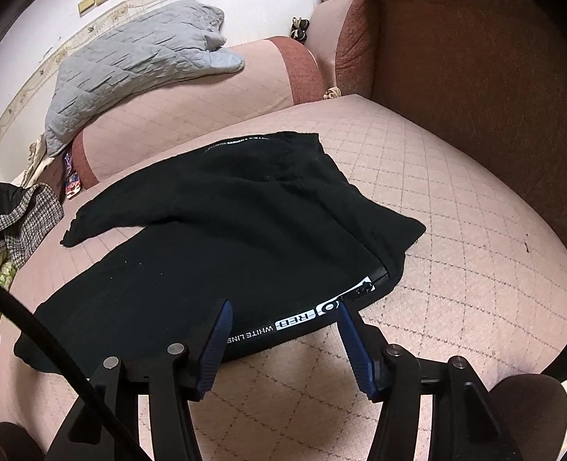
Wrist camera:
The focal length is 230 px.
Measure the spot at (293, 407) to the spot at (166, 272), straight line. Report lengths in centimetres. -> 17.8 centimetres
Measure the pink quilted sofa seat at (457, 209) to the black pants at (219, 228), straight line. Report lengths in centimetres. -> 27.0 centimetres
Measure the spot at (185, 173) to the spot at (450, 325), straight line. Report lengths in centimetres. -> 38.2 centimetres
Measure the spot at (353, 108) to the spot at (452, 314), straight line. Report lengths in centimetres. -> 49.2 centimetres
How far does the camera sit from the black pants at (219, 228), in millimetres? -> 243 millimetres
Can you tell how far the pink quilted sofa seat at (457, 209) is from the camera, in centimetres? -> 21.1 centimetres
